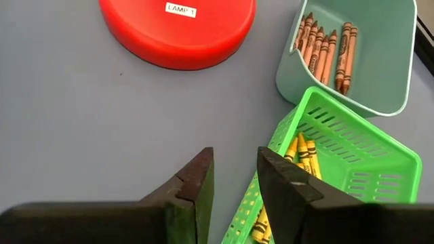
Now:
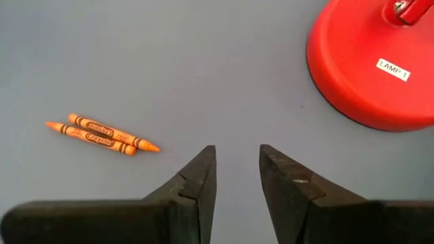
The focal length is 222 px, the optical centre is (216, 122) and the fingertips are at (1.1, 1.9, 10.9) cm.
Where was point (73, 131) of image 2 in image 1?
out of view
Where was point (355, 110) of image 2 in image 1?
[169, 59]
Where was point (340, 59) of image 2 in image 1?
[133, 13]
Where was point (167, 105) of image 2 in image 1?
out of view
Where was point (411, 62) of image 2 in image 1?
out of view
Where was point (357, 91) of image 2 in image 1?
[161, 39]
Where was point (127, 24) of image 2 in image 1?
out of view
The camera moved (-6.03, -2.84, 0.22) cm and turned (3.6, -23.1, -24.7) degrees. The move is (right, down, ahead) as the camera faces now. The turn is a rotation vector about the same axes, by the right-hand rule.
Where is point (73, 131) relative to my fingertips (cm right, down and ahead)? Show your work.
Same point in image 1: out of view, so can't triangulate
Estimated depth ≈ 20.0 cm
Right of the camera = (x - centre x) * depth / focal length = (73 - 216) * 20.0 / 222 = -12.9 cm
Down from the camera = (y - centre y) * depth / focal length = (131 - 122) * 20.0 / 222 = 0.8 cm
From the fingertips = (right, down, depth) - fingertips = (-12.9, 0.8, 20.0) - (1.1, 1.9, 10.9) = (-14.0, -1.1, 9.1) cm
Would closing now pinch that exact spot? no
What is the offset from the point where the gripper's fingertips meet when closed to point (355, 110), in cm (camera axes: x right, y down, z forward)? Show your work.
Same point in image 1: (169, 59)
Lens distortion: small
With the camera's turn undone = (169, 59) rotated by (-3.6, 23.1, 24.7) degrees = (285, 78)
Disparity in x = 285 - 355 = -70 px
Pixels from centre = 285 - 216 = 69 px
Depth = (focal length * move right - pixels from centre * move ahead) / disparity = (222 * (-6.03) - 69 * 0.22) / (-70) = (-1338.66 - 15.18) / (-70) = -1353.84 / (-70) = 19.3 cm
Right of the camera ≈ 12.2 cm
Down from the camera ≈ -1.1 cm
From the fingertips = (right, down, depth) - fingertips = (12.2, -1.1, 19.3) - (1.1, 1.9, 10.9) = (11.1, -3.0, 8.4) cm
Would closing now pinch that exact spot? no
